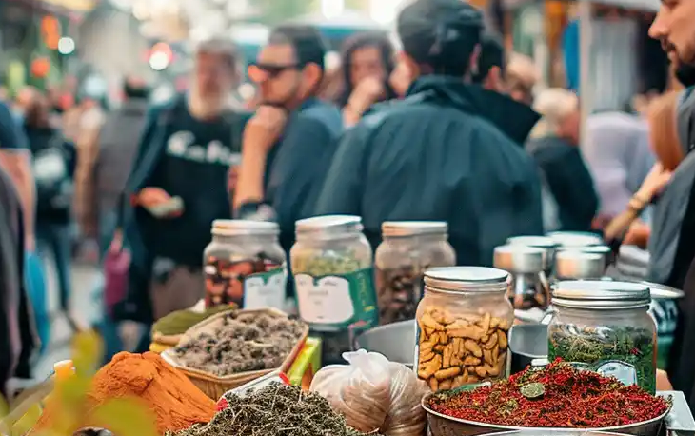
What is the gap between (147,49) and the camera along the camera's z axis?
1787 inches

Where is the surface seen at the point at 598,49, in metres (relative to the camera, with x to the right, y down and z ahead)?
(2.73, -1.83, 13.10)

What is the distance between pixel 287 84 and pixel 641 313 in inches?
156

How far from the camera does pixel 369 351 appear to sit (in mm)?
3079

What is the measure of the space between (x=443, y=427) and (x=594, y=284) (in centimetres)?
56

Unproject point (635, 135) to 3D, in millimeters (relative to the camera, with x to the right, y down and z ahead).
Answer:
(1929, -551, 8052)

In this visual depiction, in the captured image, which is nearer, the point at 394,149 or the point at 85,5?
the point at 394,149

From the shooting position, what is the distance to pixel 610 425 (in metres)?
2.29

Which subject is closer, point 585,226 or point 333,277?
point 333,277

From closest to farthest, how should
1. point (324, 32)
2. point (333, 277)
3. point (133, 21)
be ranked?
1. point (333, 277)
2. point (324, 32)
3. point (133, 21)

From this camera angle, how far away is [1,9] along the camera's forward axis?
87.9 ft

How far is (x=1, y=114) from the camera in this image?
346 inches

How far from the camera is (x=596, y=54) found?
13085mm

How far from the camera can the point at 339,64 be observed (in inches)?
334

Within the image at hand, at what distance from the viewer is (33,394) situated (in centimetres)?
253

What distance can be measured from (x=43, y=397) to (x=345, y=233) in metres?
1.17

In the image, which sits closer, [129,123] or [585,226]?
[585,226]

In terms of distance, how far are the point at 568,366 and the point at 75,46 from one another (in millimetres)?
32804

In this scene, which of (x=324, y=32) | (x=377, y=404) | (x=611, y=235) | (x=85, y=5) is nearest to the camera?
(x=377, y=404)

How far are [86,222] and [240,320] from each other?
325 inches

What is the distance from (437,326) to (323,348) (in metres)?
0.64

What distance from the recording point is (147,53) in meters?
42.9

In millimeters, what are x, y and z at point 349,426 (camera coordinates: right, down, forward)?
(5, 426, 2404)
